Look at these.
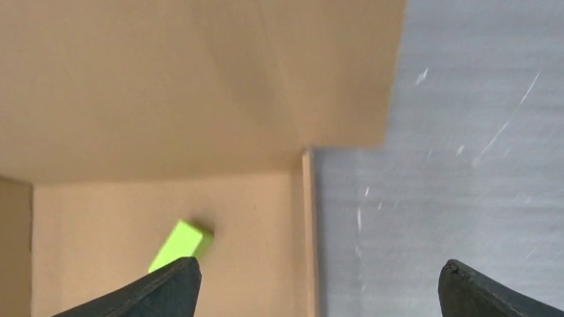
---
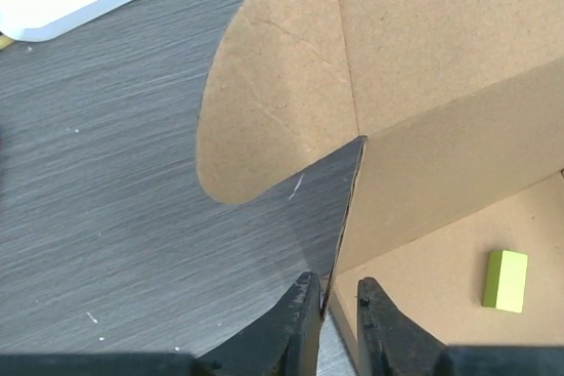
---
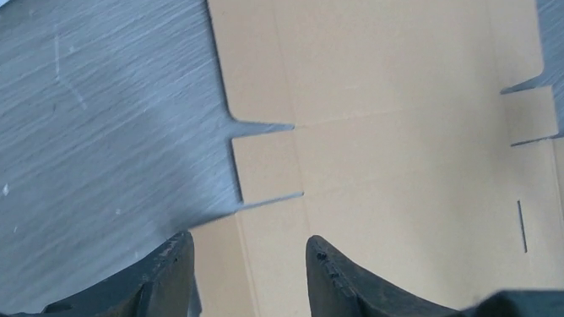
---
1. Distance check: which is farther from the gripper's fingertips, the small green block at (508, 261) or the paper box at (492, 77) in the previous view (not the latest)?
The small green block
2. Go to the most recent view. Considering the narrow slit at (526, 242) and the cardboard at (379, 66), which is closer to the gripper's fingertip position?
The cardboard
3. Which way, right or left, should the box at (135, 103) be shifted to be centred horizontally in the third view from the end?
Right
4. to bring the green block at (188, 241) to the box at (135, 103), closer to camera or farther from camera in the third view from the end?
Closer
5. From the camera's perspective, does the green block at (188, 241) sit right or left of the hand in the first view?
Left
